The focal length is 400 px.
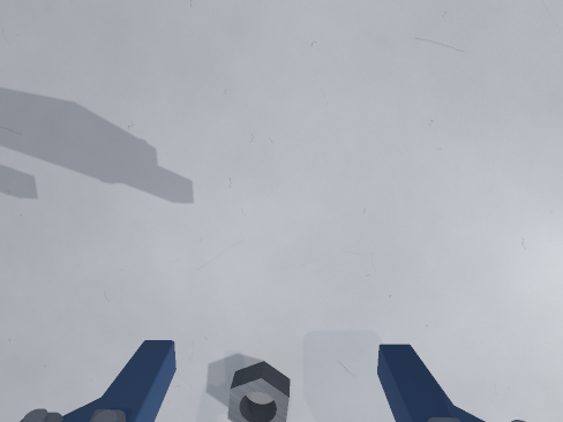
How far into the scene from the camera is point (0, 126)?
209mm

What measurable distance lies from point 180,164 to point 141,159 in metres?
0.021

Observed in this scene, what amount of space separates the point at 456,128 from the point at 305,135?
0.072 m

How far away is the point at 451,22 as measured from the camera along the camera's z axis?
0.624ft

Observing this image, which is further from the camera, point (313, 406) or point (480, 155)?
point (313, 406)

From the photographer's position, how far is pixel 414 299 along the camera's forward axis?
0.216m

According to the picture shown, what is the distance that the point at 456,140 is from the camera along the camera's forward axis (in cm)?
20.0

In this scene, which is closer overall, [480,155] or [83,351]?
[480,155]

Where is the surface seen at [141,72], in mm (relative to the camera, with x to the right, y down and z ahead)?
(-70, -69, 201)

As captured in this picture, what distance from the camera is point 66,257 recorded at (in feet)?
0.727

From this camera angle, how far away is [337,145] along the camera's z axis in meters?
0.203

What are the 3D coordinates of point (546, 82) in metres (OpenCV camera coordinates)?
(0.122, -0.059, 0.193)

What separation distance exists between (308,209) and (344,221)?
20 millimetres

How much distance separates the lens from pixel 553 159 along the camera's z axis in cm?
19.9

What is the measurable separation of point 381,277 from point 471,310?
0.051 metres

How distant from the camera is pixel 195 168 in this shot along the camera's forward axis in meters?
0.209
